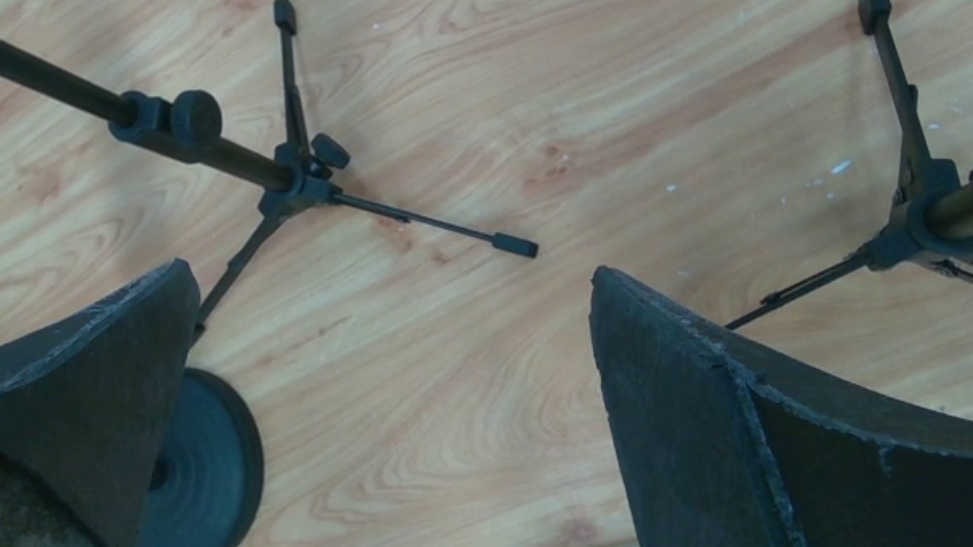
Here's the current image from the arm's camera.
**Q: how far are the fingertips from the stand at (946, 217), in millimetres?**
Approximately 171 millimeters.

